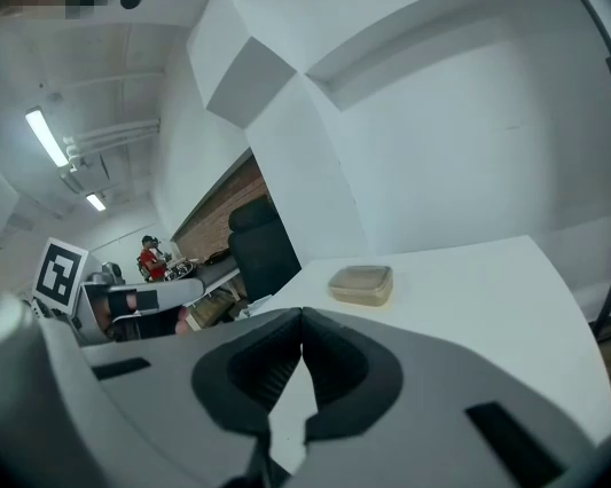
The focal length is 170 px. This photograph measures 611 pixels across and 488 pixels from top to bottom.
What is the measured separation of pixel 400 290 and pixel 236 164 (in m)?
1.11

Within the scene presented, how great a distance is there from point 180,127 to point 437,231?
6.950 feet

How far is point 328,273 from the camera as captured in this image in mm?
631

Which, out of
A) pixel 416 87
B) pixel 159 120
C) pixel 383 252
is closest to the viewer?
pixel 416 87

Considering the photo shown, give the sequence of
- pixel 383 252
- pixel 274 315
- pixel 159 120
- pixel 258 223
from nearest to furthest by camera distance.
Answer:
pixel 274 315 < pixel 383 252 < pixel 258 223 < pixel 159 120

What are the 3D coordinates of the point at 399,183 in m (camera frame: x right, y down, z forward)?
(0.367, -0.227, 0.597)

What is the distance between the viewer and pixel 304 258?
2.829 feet

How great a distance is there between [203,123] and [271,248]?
41.36 inches

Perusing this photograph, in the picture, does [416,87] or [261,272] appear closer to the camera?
[416,87]

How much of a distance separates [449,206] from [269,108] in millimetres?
798

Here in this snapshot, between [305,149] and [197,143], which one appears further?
[197,143]

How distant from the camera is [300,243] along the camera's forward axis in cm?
82.7

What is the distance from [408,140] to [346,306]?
1.950ft

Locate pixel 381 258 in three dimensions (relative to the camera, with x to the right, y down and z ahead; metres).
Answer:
(0.261, 0.053, 0.575)

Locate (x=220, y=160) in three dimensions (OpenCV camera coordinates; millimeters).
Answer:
(-586, -562, 1030)

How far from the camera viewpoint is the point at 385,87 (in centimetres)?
44.6

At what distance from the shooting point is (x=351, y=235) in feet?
2.07

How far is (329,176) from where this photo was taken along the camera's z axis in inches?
22.54

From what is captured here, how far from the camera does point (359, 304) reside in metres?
0.41

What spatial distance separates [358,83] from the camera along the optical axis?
1.595 feet

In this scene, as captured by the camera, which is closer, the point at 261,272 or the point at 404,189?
the point at 404,189

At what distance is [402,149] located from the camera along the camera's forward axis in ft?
1.73

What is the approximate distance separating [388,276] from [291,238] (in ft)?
1.77
